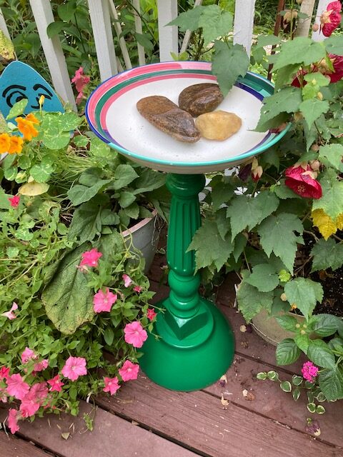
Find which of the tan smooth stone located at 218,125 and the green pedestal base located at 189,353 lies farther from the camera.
The green pedestal base
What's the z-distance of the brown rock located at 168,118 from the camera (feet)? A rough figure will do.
3 ft
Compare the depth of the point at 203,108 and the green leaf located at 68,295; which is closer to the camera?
The point at 203,108
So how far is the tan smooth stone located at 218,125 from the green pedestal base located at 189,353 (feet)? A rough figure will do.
2 ft
